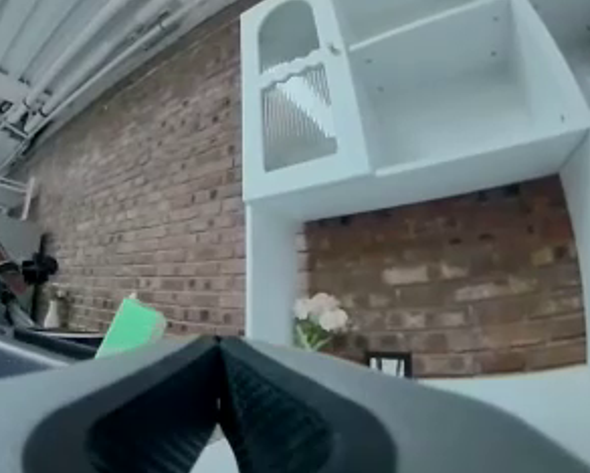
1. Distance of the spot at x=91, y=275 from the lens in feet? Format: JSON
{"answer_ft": 5}
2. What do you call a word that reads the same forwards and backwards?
A palindrome
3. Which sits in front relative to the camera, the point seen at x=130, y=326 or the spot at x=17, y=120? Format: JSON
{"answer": "point seen at x=130, y=326"}
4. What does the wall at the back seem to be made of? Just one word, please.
Brick
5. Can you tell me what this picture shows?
A gripper's dark fingertips are in the foreground, facing a white cabinet with a glass-paned door, some pale flowers and a bright green object in front of a brick wall.
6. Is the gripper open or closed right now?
The gripper looks closed, with its fingertips meeting.
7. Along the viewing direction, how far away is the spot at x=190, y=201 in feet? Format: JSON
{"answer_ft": 4}
